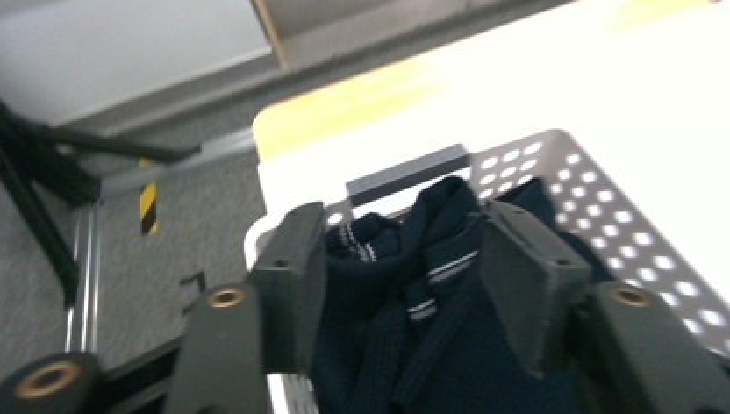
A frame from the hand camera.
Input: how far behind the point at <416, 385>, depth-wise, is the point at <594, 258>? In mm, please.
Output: My estimate is 39 mm.
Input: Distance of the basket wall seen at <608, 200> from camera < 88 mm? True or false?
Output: false
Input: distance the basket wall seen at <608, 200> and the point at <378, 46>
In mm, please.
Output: approx 1302 mm
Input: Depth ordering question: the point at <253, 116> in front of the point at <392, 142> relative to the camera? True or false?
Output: false
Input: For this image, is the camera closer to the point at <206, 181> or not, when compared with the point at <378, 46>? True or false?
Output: true
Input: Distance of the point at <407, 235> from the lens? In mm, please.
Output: Maybe 225 mm.
